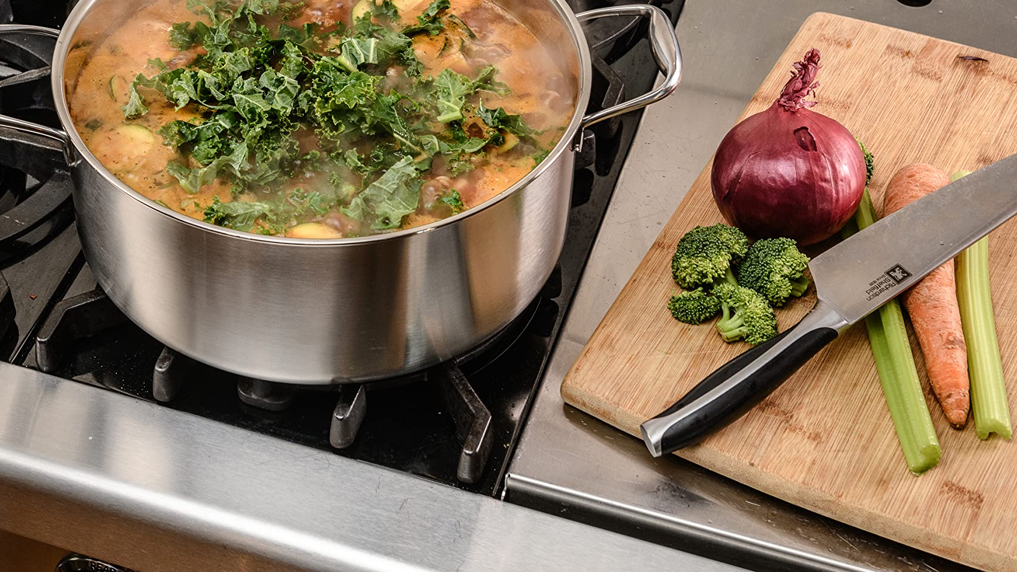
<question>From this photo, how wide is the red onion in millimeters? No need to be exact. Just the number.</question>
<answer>79</answer>
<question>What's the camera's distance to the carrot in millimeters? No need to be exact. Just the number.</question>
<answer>1069</answer>
